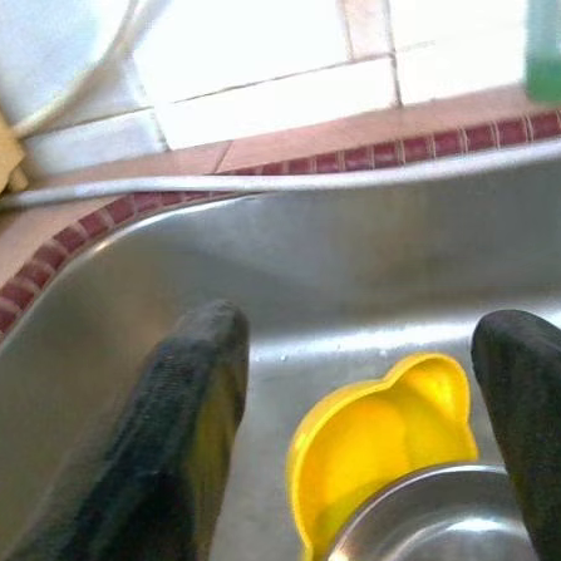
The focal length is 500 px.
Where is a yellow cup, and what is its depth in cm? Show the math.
Pixel: (372, 433)
Endpoints: (293, 514), (465, 376)
Span in pixels = √((465 − 293)² + (514 − 376)²) = 221 px
Physical span ≈ 11.6 cm
Depth = focal length × physical span / span in pixels = 500 × 11.6 / 221 = 26.2 cm
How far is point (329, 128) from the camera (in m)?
0.371
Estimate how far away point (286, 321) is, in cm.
38.3
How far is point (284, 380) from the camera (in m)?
0.378
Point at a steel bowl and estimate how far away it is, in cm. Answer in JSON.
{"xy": [441, 546], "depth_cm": 26.6}
